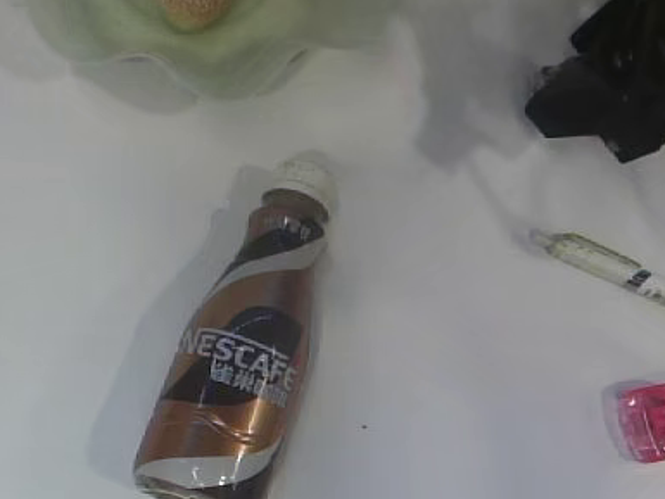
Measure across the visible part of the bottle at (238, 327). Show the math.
True span ≈ 5.3 cm
Edge pixels: (197, 312), (310, 354)
Span in the image = √((310 − 197)² + (354 − 312)²) = 121 px
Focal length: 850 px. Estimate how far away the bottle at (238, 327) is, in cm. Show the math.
Distance from the camera = focal length × true span ÷ span in the image = 850 × 5.3 ÷ 121 = 37.2 cm
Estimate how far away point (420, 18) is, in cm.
46.1
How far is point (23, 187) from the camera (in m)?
0.41
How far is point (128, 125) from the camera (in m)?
0.43
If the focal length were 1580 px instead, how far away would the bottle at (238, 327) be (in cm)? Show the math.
Distance from the camera = focal length × true span ÷ span in the image = 1580 × 5.3 ÷ 121 = 69.2 cm
